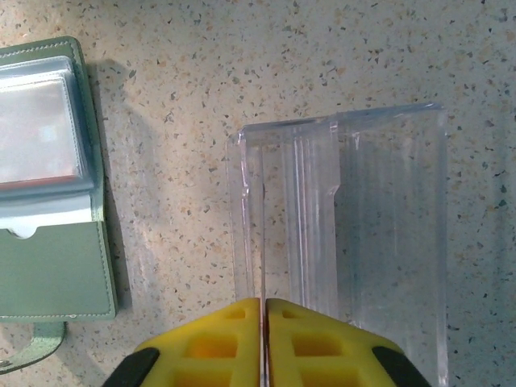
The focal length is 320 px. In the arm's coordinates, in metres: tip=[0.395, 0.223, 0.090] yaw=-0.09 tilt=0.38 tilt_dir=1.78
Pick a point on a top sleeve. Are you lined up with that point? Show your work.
Top sleeve: at (40, 136)
Where the gripper would land: (280, 247)
Offset right in the image ≈ -0.129 m
Offset up in the image ≈ 0.062 m
Image right, in the arm's axes = (cos(yaw), sin(yaw)) = (cos(-0.09), sin(-0.09)) = (0.996, -0.090)
Image up, in the arm's axes = (-sin(yaw), cos(yaw)) = (0.090, 0.996)
Move = offset right × image right + offset up × image up = -0.129 × (0.996, -0.090) + 0.062 × (0.090, 0.996) = (-0.123, 0.073) m
New position = tip + move = (0.395, 0.223) + (-0.123, 0.073) = (0.272, 0.296) m
Length of the move = √((-0.123)² + 0.073²) = 0.143 m
Lined up (within 0.02 m)? 0.143 ≥ 0.02, so no
